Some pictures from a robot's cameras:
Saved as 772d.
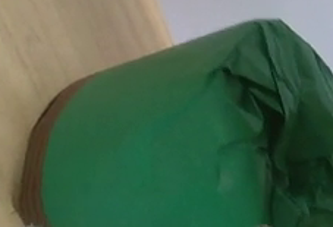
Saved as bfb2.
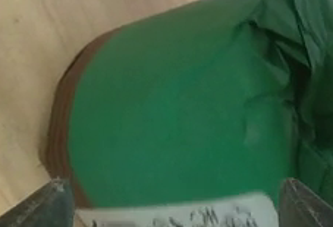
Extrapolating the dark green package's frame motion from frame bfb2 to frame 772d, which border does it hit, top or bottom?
Bottom.

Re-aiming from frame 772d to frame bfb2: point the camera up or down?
Down.

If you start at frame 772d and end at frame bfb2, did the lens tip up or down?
Down.

